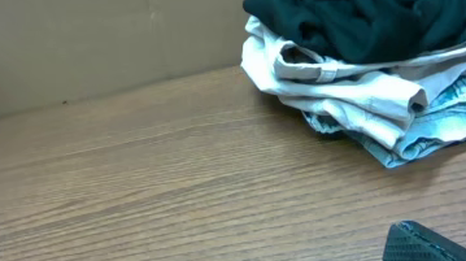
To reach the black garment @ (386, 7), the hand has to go right.
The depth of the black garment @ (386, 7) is 34.1 cm.
